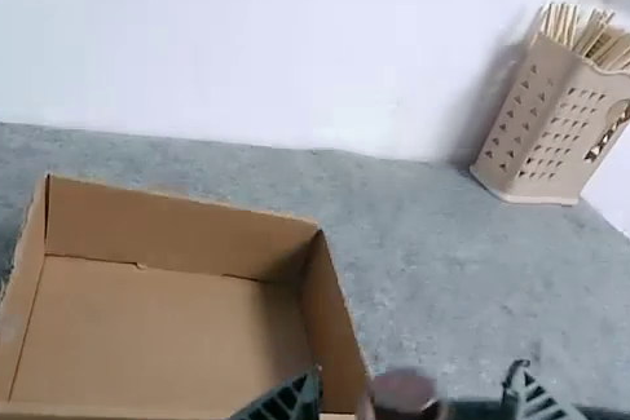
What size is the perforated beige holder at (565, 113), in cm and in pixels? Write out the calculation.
Real size ≈ 15.0 cm
Edge pixels: (526, 202), (592, 65)
Apparent size = √((592 - 526)² + (202 - 65)²) = 152 px
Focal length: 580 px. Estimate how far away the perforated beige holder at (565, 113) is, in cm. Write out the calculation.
Distance from the camera = focal length × real size / apparent size = 580 × 15.0 / 152 = 57.2 cm
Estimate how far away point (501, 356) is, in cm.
41.4
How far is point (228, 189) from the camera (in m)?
0.445
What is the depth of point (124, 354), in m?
0.294
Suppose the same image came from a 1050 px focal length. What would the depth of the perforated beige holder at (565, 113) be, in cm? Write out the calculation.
Distance from the camera = focal length × real size / apparent size = 1050 × 15.0 / 152 = 103.6 cm
